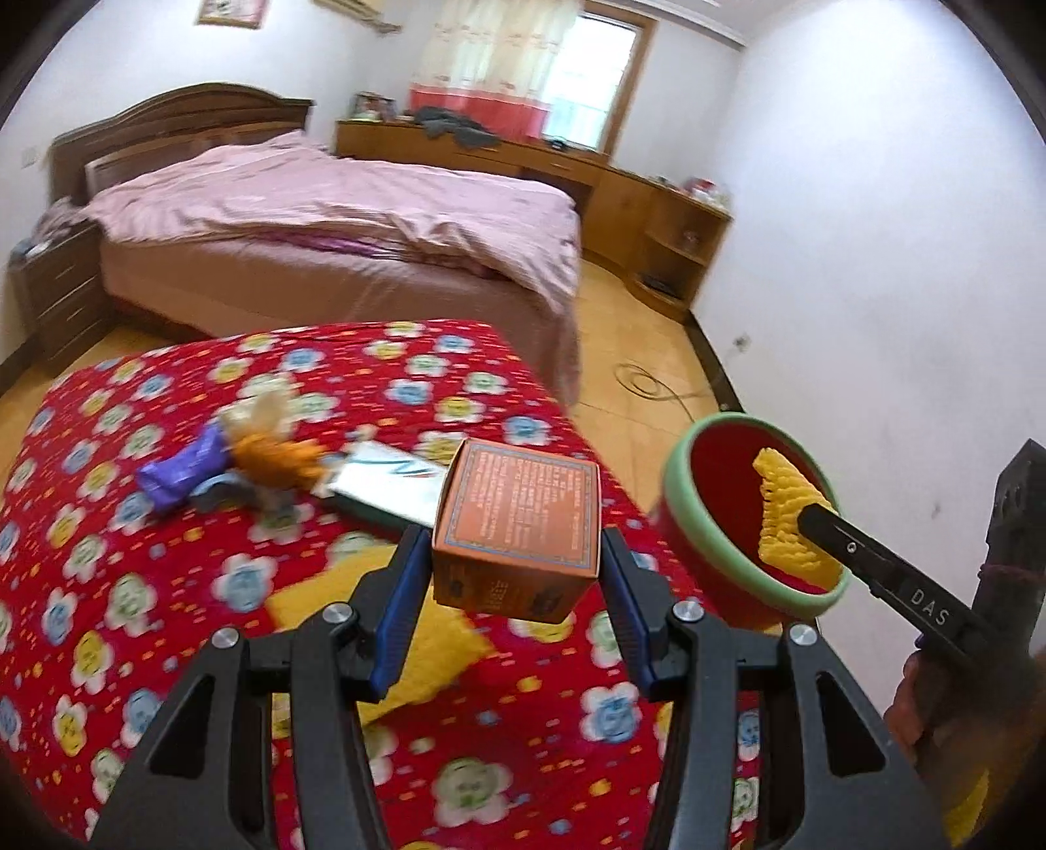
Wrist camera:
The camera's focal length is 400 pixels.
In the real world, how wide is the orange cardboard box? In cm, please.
4.7 cm.
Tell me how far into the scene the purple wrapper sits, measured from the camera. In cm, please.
19.2 cm.
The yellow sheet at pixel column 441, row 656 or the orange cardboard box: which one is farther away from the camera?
The yellow sheet.
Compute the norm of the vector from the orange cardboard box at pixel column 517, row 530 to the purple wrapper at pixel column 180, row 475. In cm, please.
23.3 cm.
